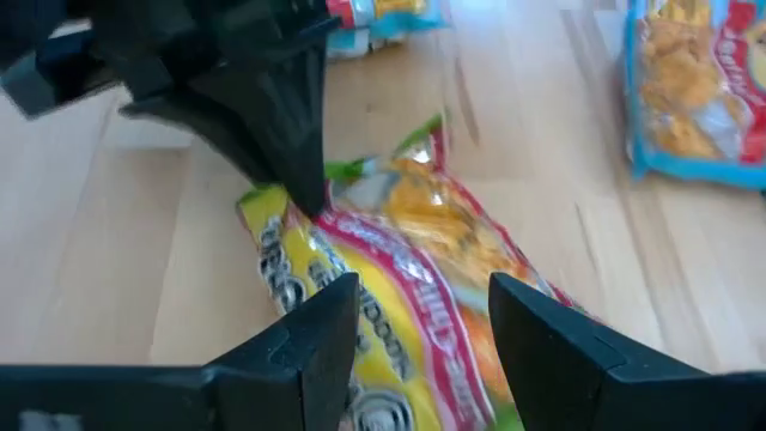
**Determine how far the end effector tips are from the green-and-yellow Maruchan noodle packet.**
The gap between the jaw tips and the green-and-yellow Maruchan noodle packet is about 5.7 cm.

